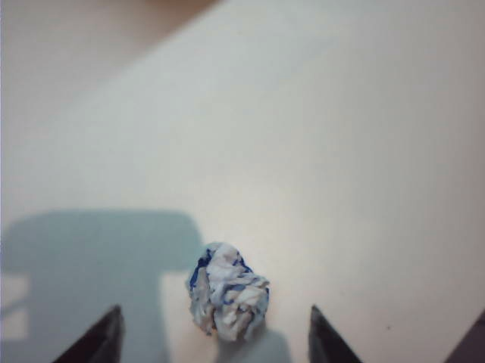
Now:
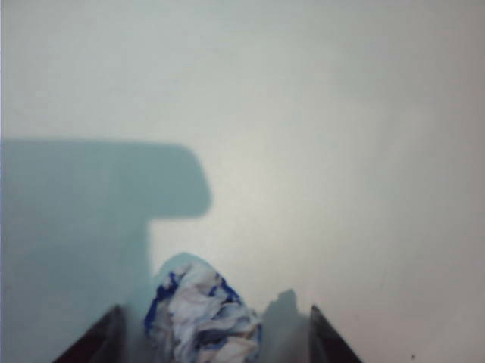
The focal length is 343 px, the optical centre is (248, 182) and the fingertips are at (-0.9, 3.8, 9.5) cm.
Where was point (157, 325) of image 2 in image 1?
[199, 283]
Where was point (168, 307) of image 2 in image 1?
[206, 269]
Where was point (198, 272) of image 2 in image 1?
[225, 247]
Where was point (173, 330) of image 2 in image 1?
[210, 285]
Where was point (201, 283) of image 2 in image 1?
[228, 255]
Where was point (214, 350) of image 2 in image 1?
[236, 291]
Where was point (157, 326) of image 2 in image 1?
[199, 283]
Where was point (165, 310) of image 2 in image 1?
[204, 271]
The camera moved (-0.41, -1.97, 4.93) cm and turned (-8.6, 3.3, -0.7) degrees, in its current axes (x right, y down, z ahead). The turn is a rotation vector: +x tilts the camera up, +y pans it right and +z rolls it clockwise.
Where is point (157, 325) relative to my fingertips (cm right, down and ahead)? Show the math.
In image 1: (199, 283)
Lens distortion: small
With the camera's turn undone = (199, 283) rotated by (8.6, -3.3, 0.7) degrees = (180, 229)
Shift in y = 229 − 325 = -96 px
Pixels from centre = 229 − 182 = 47 px
Depth = (focal length × move down − pixels from centre × move ahead) / shift = (343 × (-1.97) − 47 × 4.93) / (-96) = (-675.71 − 231.71) / (-96) = -907.42 / (-96) = 9.5 cm
Right of the camera = (x − centre x) × depth / focal length = (157 − 248) × 9.5 / 343 = -2.5 cm
Down from the camera = (y − centre y) × depth / focal length = (325 − 182) × 9.5 / 343 = 4.0 cm
From the fingertips = (right, down, depth) − fingertips = (-2.5, 4.0, 9.5) − (-0.9, 3.8, 9.5) = (-1.6, 0.2, 0.0) cm
Between the fingers? yes
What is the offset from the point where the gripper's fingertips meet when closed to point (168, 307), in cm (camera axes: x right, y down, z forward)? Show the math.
In image 1: (206, 269)
Lens distortion: small
With the camera's turn undone = (206, 269) rotated by (8.6, -3.3, 0.7) degrees = (186, 216)
Shift in y = 216 − 307 = -91 px
Pixels from centre = 216 − 182 = 34 px
Depth = (focal length × move down − pixels from centre × move ahead) / shift = (343 × (-1.97) − 34 × 4.93) / (-91) = (-675.71 − 167.62) / (-91) = -843.33 / (-91) = 9.3 cm
Right of the camera = (x − centre x) × depth / focal length = (168 − 248) × 9.3 / 343 = -2.2 cm
Down from the camera = (y − centre y) × depth / focal length = (307 − 182) × 9.3 / 343 = 3.4 cm
From the fingertips = (right, down, depth) − fingertips = (-2.2, 3.4, 9.3) − (-0.9, 3.8, 9.5) = (-1.3, -0.4, -0.2) cm
Between the fingers? yes
